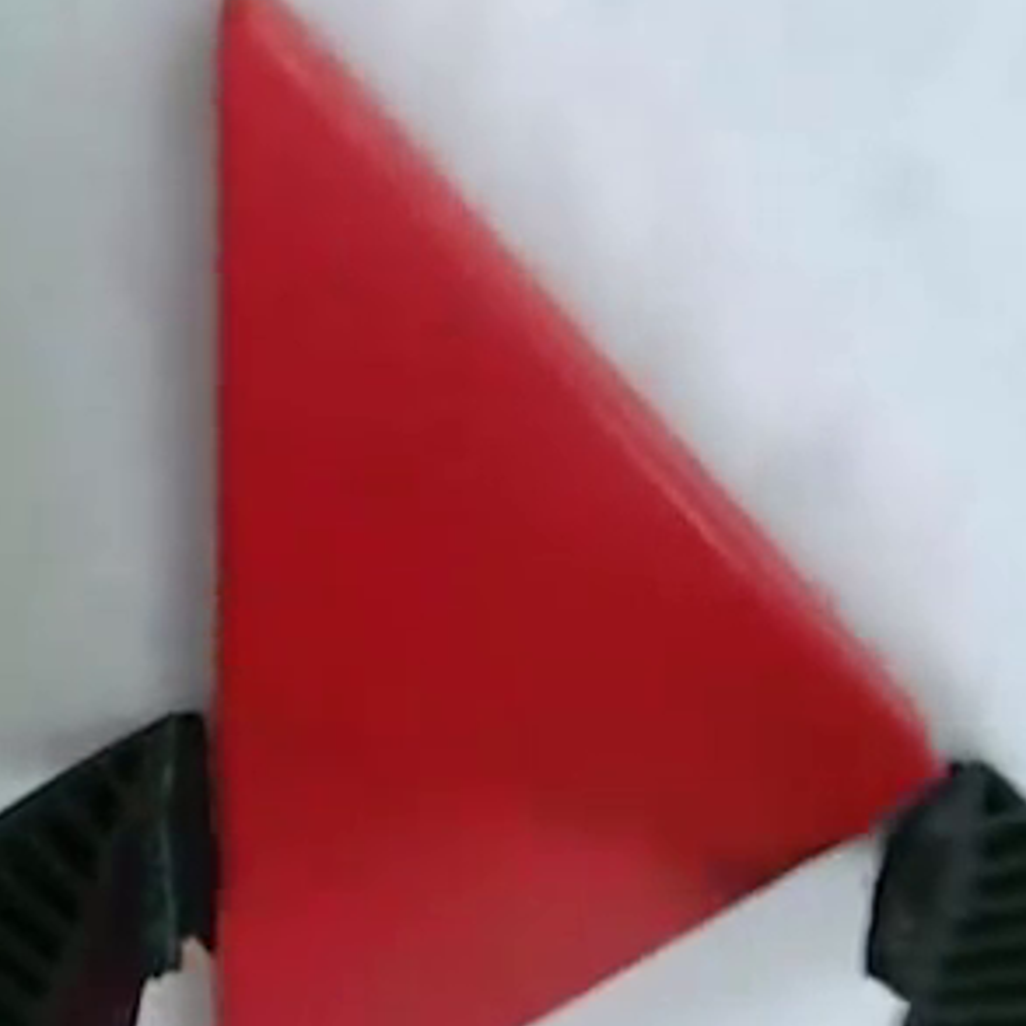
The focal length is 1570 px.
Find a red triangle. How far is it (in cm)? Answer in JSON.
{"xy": [544, 709], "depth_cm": 11.4}
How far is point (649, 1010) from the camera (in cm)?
13.0
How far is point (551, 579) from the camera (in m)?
0.108
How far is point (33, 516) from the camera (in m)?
0.113
